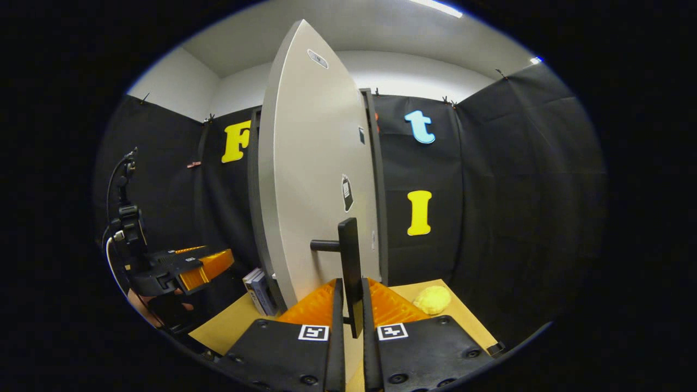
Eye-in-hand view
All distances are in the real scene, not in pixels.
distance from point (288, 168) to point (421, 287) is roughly 0.99m
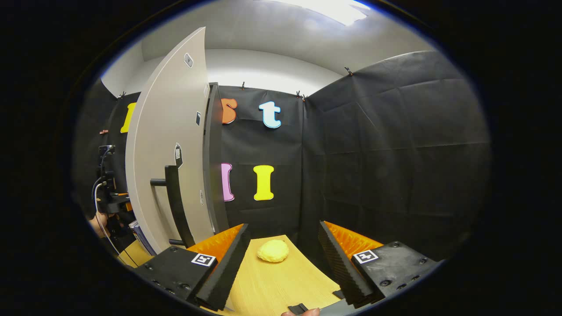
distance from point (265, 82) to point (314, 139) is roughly 0.83m
